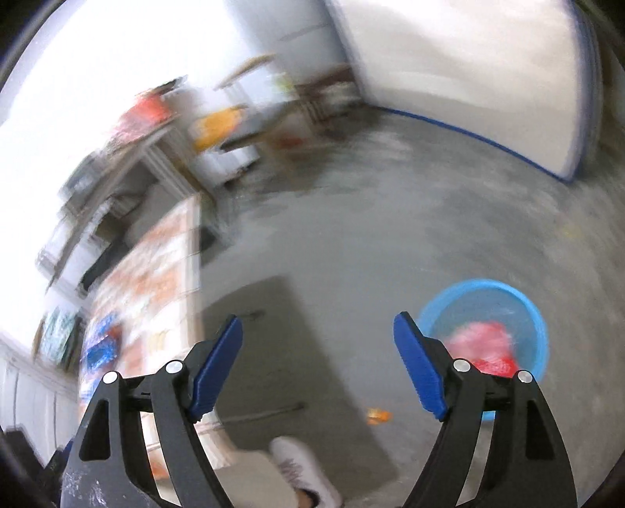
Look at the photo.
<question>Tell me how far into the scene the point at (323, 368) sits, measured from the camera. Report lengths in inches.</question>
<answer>23.8</answer>
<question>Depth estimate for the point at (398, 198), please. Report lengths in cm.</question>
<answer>84.4</answer>
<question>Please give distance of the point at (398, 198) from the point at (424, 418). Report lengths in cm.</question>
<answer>72.5</answer>
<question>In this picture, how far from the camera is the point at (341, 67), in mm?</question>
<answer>964</answer>
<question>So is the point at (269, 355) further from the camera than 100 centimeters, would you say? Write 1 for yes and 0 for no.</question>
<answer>0</answer>
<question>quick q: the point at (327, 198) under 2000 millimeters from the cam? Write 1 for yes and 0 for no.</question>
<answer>1</answer>
